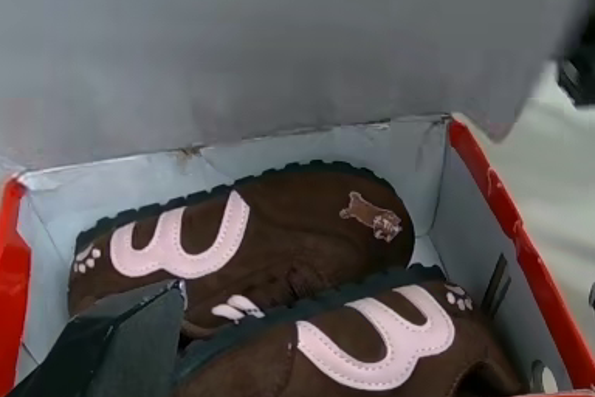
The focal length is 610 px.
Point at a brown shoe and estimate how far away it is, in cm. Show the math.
Pixel: (267, 241)
Opposite edges: (68, 302), (405, 207)
Size in the image = sqrt((405 - 68)^2 + (302 - 207)^2) = 350 px
Physical size: about 14.8 cm
Depth = focal length * physical size / size in the image = 610 * 14.8 / 350 = 25.8 cm
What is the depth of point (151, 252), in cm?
24.8
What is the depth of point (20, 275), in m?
0.228
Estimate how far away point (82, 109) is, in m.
0.219
